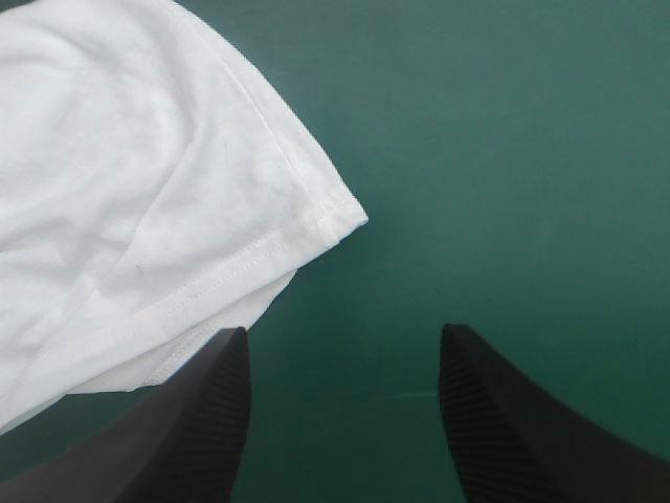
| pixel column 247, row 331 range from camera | 24.6 cm |
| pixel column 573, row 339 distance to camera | 25.8 cm |
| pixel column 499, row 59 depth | 23.6 cm |
